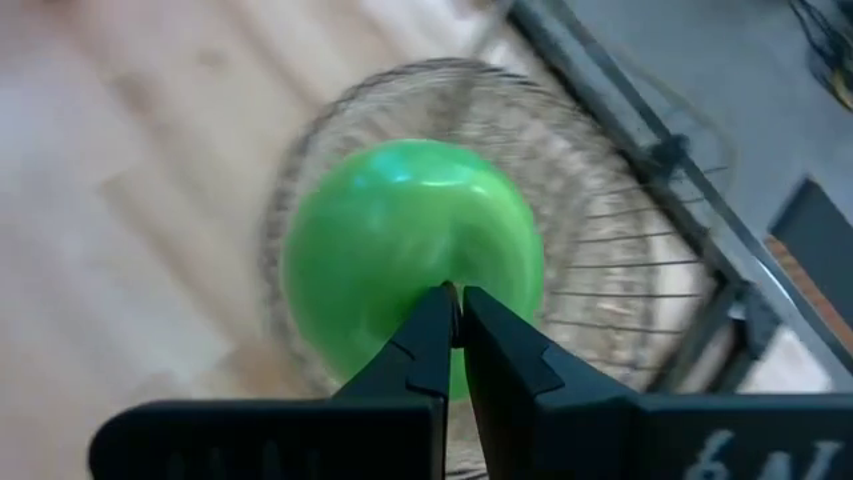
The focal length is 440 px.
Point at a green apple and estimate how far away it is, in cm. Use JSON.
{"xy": [413, 220], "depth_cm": 10.8}
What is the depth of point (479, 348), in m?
0.089
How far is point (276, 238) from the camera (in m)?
0.342
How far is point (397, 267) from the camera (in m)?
0.108
